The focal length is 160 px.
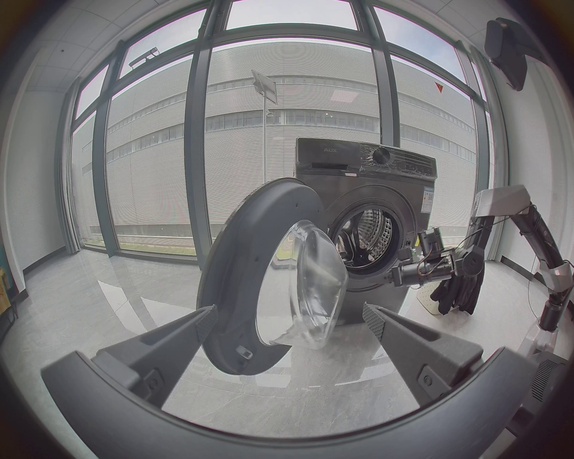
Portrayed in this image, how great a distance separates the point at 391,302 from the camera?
645 mm

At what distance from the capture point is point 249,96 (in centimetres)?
93.1

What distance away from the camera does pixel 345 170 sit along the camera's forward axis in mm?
470

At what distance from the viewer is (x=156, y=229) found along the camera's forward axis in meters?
1.259

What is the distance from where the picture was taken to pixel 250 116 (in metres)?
0.984

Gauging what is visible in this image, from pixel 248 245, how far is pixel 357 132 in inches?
49.07

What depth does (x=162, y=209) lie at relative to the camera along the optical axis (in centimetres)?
119.6

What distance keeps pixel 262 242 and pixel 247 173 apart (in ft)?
3.412

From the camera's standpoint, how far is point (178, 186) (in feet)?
3.731

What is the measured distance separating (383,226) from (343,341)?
555mm

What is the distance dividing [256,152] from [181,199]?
2.480 ft

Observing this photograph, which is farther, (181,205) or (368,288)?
(181,205)

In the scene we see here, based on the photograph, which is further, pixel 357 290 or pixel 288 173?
pixel 288 173

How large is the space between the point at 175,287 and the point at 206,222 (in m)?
0.567

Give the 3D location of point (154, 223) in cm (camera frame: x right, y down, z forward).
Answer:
(-129.1, -5.4, 124.1)

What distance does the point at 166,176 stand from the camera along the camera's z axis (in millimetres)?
1110

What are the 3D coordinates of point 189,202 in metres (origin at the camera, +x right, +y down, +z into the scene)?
(-0.722, -0.199, 1.030)

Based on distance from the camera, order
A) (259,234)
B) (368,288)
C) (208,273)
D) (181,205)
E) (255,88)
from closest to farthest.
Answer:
(208,273)
(259,234)
(368,288)
(255,88)
(181,205)

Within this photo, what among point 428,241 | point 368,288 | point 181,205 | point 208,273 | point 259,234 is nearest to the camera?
point 208,273

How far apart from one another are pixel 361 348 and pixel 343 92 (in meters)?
1.632

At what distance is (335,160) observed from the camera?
0.457 m

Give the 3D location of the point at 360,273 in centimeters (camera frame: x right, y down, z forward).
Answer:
(31.5, 19.0, 61.3)

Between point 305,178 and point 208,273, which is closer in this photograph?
point 208,273
